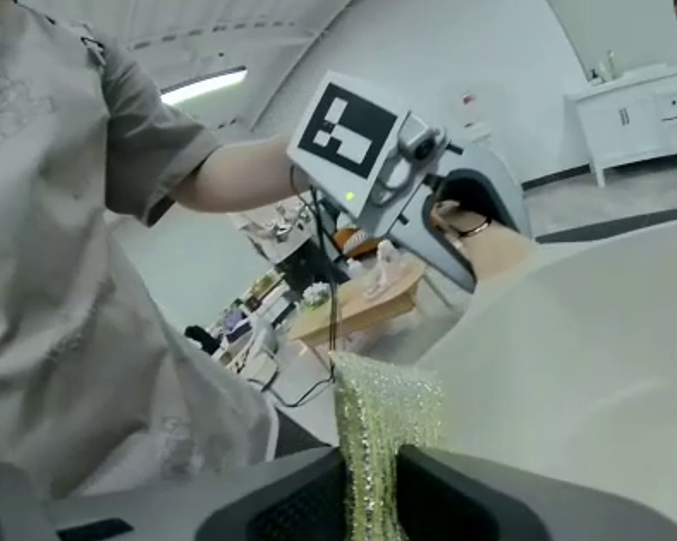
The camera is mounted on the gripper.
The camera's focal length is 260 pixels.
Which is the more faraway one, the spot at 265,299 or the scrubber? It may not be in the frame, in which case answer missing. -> spot at 265,299
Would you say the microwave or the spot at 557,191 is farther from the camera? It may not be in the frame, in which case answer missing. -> missing
